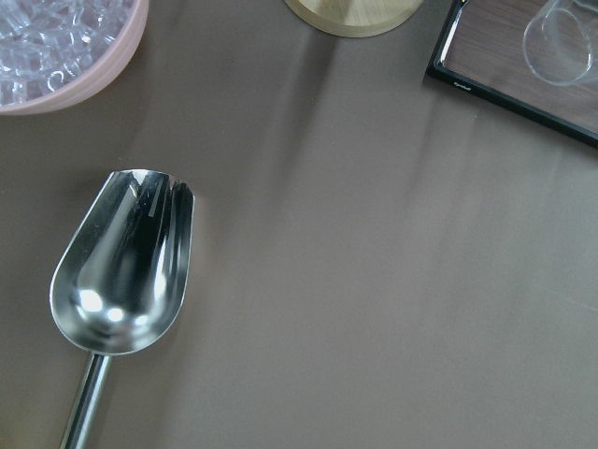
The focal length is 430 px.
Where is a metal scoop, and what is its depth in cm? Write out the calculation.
Location: (126, 271)
Edges: (52, 276), (160, 336)
Apparent size = √((160 - 52)² + (336 - 276)²) = 124 px
Actual size ≈ 9.0 cm
Distance = focal length · actual size / apparent size = 430 · 9.0 / 124 = 31.2 cm
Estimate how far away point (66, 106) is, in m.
0.30
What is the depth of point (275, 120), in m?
0.37
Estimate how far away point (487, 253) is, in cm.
38.5
